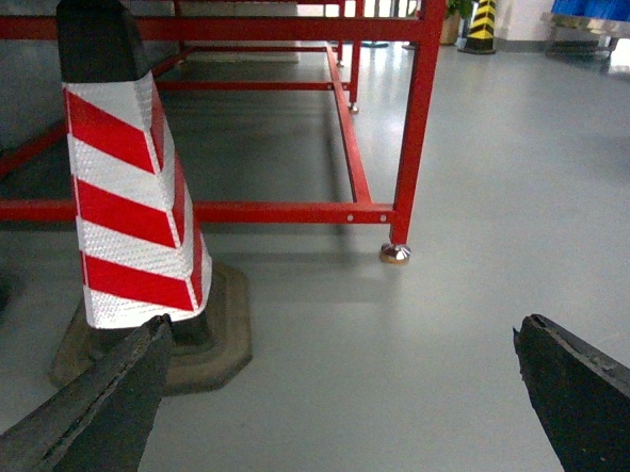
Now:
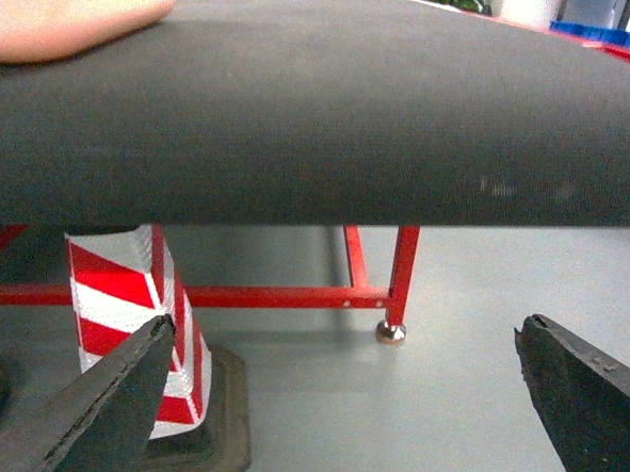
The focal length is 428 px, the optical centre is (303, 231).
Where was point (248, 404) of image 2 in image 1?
[251, 311]
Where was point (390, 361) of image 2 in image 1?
[394, 278]
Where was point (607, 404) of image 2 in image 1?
on the gripper
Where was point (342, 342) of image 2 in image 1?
[346, 262]
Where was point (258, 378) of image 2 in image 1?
[260, 291]
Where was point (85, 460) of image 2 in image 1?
on the gripper
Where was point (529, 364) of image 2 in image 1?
on the gripper
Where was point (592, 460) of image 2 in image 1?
on the gripper
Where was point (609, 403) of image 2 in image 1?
on the gripper
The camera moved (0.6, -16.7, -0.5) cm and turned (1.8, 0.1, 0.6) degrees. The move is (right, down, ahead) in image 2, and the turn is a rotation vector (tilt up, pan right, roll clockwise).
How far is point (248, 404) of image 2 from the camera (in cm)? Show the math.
Same point in image 1: (251, 311)
Lens distortion: small
With the camera's turn undone = (251, 311) rotated by (-1.8, -0.1, -0.6) degrees = (251, 326)
Shift in y = 326 - 404 = -78 px
Pixels from centre = 326 - 231 = 95 px
Depth = (focal length * move down - pixels from centre * move ahead) / shift = (428 * (-16.7) - 95 * (-0.5)) / (-78) = (-7147.6 - (-47.5)) / (-78) = -7100.1 / (-78) = 91.0 cm
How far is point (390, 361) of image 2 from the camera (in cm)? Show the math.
Same point in image 1: (394, 278)
Lens distortion: small
With the camera's turn undone = (394, 278) rotated by (-1.8, -0.1, -0.6) degrees = (394, 291)
Shift in y = 291 - 361 = -70 px
Pixels from centre = 291 - 231 = 60 px
Depth = (focal length * move down - pixels from centre * move ahead) / shift = (428 * (-16.7) - 60 * (-0.5)) / (-70) = (-7147.6 - (-30)) / (-70) = -7117.6 / (-70) = 101.7 cm
